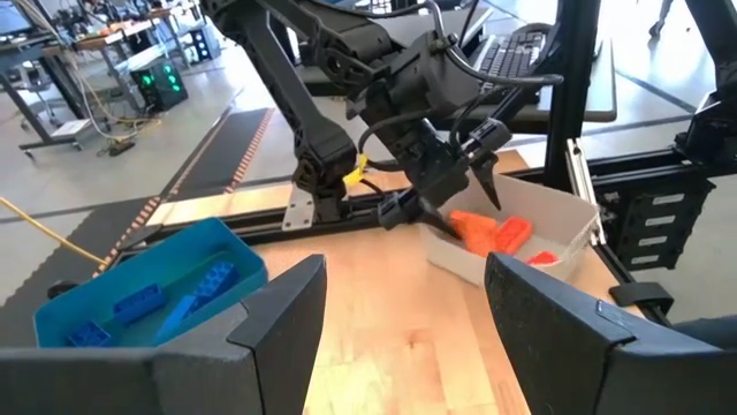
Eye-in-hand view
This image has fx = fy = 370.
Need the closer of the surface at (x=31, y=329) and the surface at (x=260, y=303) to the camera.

the surface at (x=260, y=303)

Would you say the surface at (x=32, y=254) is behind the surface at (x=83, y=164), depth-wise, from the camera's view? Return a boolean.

false

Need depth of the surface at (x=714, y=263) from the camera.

1.46 metres

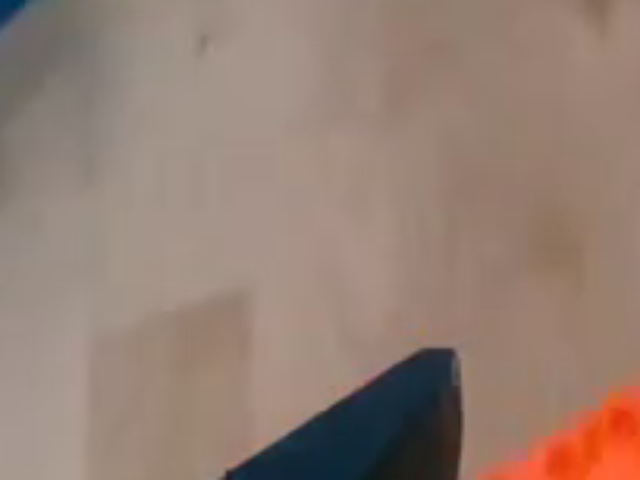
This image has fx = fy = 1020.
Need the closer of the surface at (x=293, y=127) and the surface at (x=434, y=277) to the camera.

the surface at (x=434, y=277)

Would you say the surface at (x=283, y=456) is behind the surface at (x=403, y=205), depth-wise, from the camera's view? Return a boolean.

false

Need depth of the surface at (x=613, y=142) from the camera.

0.27 metres

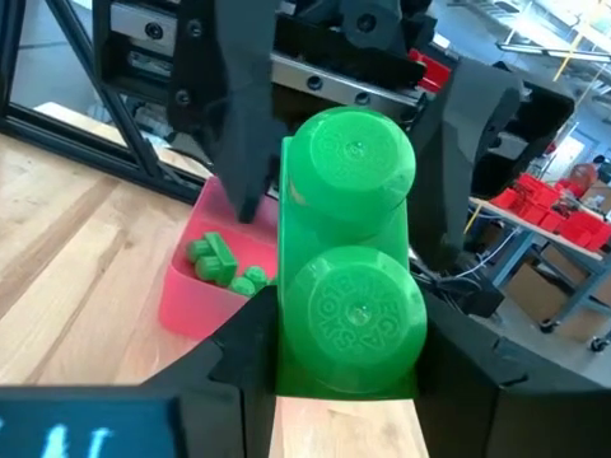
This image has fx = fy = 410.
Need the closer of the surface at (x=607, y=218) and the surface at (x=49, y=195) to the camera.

the surface at (x=49, y=195)

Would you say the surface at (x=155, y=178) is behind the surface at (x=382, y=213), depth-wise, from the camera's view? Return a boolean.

true

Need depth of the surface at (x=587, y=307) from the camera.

3.16 metres

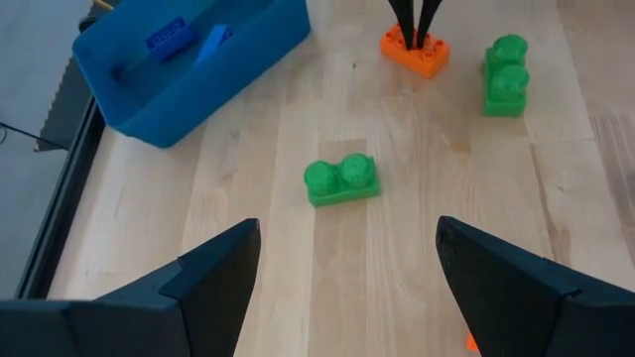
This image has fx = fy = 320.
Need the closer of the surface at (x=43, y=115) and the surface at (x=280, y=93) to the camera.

the surface at (x=280, y=93)

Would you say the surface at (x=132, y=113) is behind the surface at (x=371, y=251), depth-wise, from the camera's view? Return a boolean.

true

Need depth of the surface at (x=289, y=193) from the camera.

0.31 metres

